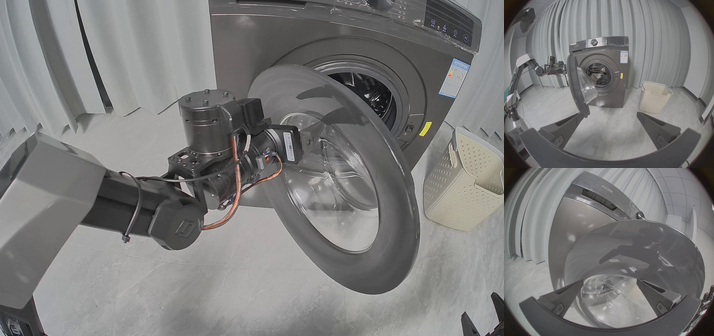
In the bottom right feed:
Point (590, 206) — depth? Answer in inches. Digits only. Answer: 5.3
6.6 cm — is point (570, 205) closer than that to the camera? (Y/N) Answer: N.
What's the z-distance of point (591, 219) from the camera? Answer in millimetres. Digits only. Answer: 154
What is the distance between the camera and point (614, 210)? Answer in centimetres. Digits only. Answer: 16.7
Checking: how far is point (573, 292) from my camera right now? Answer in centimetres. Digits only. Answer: 6.2
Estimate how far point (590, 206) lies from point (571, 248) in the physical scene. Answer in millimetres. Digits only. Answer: 144
